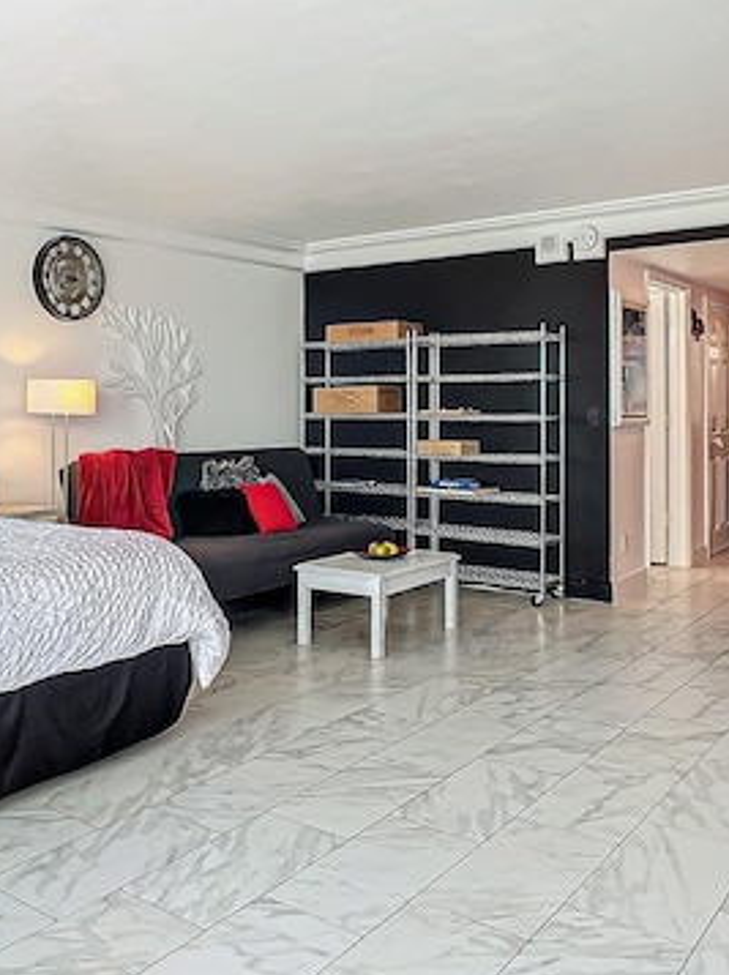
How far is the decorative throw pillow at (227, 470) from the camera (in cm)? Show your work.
Opposite edges: (200, 477), (261, 471)
True size ≈ 38.4 cm
Apparent size = √((261 − 200)² + (477 − 471)²) = 61 px
Focal length ≈ 1000 px
Depth = focal length × true size / apparent size = 1000 × 38.4 / 61 = 629.5 cm
